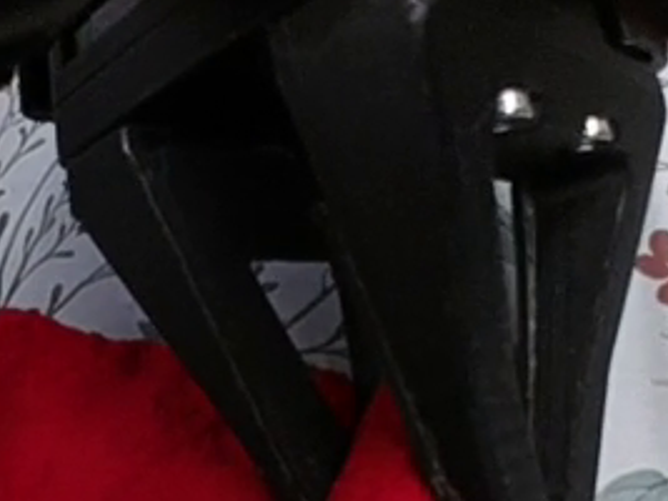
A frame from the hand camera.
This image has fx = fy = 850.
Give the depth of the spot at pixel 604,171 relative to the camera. ~11.7 centimeters
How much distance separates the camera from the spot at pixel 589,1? ~11.4 centimeters
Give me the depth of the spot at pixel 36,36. ~7.0 centimeters
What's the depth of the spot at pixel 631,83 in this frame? ~12.1 centimeters
